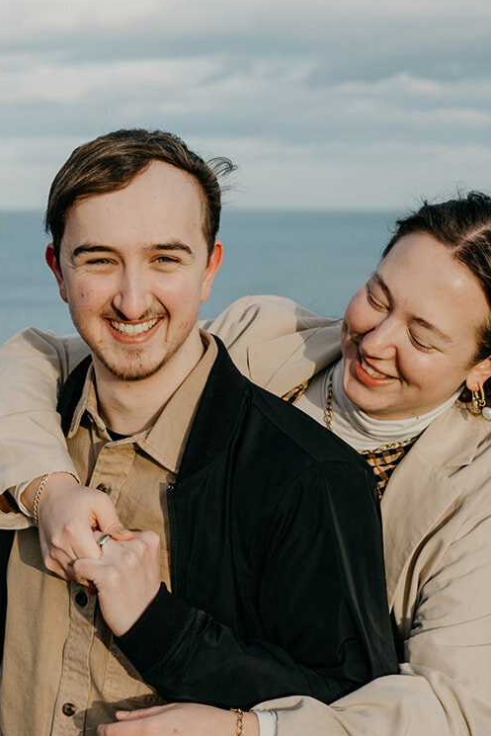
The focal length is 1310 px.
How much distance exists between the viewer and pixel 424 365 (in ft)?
8.97

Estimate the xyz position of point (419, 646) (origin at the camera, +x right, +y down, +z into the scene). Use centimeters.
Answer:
(33, 53, 246)

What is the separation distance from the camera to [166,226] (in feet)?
7.78

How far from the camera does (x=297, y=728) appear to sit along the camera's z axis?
208 centimetres

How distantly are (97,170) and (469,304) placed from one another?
86cm

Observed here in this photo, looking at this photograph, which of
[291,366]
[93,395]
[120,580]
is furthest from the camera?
[291,366]

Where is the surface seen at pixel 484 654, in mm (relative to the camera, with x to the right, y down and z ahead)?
(460, 550, 2470)

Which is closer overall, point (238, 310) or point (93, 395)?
point (93, 395)

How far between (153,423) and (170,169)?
463 millimetres

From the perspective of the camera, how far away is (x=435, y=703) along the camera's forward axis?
7.46 ft

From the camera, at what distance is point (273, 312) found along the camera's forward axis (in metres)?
3.14

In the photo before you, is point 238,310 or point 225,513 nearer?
point 225,513

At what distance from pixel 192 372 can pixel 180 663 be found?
600 millimetres

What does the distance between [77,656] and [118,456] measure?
0.37 m

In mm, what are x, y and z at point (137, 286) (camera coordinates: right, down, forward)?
(-187, -140, 2318)

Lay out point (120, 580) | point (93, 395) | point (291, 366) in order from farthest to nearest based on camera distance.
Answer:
point (291, 366) > point (93, 395) > point (120, 580)

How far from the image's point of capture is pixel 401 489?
108 inches

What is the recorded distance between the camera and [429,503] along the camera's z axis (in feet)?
8.83

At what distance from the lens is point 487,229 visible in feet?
9.20

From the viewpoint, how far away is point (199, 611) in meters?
2.14

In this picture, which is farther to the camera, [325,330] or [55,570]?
[325,330]

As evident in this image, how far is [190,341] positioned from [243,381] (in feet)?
0.42

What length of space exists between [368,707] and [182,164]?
1.04 meters
